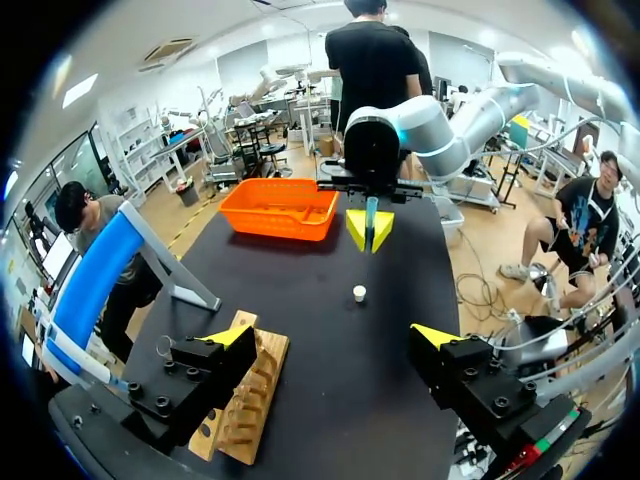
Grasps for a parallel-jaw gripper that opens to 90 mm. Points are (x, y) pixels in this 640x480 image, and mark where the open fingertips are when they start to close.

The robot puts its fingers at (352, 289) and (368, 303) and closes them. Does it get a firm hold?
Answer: Yes

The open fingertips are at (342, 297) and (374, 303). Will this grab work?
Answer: Yes

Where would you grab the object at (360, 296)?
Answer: [[348, 295], [369, 297]]

